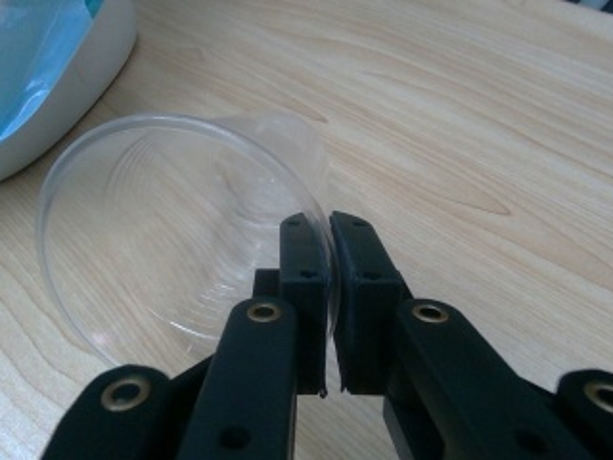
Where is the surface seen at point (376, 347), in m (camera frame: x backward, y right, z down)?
(-0.082, 0.013, 0.023)

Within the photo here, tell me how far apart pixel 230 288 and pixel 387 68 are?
0.534 feet

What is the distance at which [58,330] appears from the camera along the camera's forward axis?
0.509ft

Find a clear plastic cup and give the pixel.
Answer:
[171,230]

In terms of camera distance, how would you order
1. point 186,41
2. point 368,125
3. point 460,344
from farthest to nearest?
point 186,41, point 368,125, point 460,344

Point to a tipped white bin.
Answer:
(20, 144)

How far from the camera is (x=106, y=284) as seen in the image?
0.17 meters

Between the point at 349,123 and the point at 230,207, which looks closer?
the point at 230,207

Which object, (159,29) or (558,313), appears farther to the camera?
(159,29)

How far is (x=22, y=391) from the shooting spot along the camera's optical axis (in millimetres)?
142

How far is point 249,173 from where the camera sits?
0.600 ft

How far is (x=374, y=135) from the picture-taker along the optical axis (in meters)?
0.21

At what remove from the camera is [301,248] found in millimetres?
92

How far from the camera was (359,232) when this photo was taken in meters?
0.10

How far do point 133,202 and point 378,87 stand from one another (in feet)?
0.48

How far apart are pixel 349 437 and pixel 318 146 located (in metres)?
0.13

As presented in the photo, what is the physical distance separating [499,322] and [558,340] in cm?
2.1

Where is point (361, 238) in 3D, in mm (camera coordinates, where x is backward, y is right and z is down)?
(-96, 12, 2)

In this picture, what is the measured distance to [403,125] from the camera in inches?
8.65
